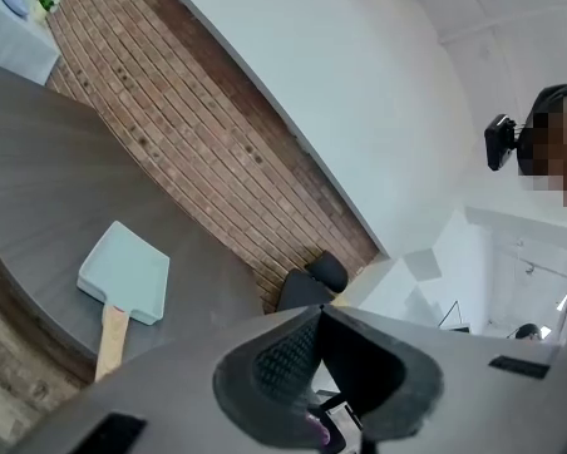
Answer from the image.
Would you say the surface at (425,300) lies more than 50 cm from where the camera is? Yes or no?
Yes.
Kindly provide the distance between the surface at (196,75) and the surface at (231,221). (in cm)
The distance is about 74.3 cm.
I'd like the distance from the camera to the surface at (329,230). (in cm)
114.7 cm, roughly.
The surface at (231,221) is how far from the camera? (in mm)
975 mm from the camera.
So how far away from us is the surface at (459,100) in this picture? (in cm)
Looks like 101.8 cm.
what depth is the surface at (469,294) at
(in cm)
That's 171.1 cm.
